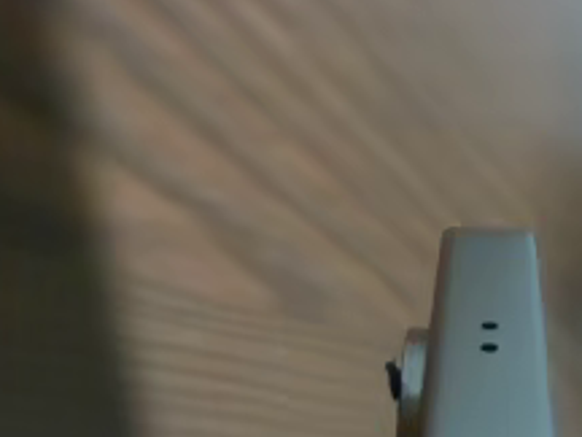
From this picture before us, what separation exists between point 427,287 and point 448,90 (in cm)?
6.2

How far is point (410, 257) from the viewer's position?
26.2 centimetres

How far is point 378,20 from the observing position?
237mm

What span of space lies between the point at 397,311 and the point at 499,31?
11.4cm

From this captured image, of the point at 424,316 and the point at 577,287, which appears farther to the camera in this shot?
the point at 577,287

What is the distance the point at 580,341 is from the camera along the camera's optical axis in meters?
0.422

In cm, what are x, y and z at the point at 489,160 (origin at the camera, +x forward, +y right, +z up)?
(30.6, 7.0, 2.1)

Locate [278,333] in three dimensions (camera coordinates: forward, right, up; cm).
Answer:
(21.0, -0.2, -2.7)

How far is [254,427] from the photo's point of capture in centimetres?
20.4

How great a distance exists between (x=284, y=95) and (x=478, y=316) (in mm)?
126

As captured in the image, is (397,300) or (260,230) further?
(397,300)

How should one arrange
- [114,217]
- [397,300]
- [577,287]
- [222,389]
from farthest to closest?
[577,287]
[397,300]
[222,389]
[114,217]

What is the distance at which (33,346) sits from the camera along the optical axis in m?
0.154

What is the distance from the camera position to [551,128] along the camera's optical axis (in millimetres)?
359

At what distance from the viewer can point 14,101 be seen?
0.149 metres

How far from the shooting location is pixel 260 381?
0.673 ft

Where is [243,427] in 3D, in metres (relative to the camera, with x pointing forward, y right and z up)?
(0.201, -0.010, -0.047)

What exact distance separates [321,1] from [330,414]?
104 millimetres

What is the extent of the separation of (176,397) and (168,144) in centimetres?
5.0

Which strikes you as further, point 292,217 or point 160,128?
point 292,217

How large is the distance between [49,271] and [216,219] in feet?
0.139

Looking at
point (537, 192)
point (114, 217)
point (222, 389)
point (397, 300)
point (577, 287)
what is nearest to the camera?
point (114, 217)

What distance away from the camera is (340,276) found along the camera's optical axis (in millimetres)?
231
